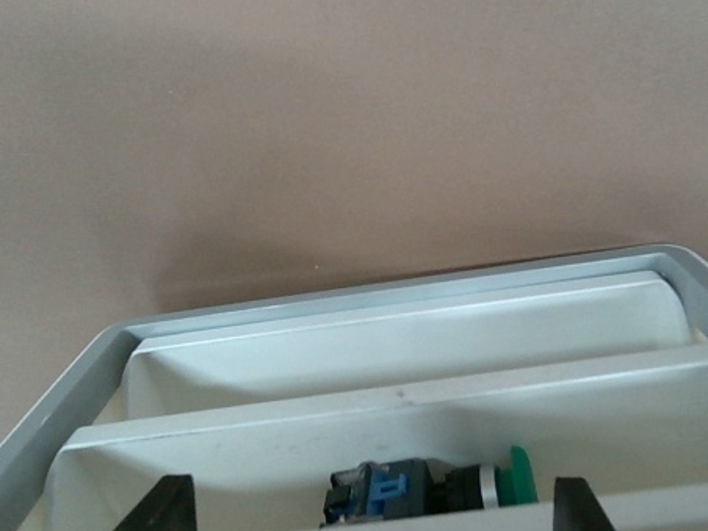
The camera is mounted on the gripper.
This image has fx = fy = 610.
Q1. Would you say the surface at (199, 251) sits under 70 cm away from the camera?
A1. Yes.

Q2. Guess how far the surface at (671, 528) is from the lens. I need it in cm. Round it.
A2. 15 cm.

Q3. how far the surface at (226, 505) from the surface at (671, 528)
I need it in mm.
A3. 166 mm.

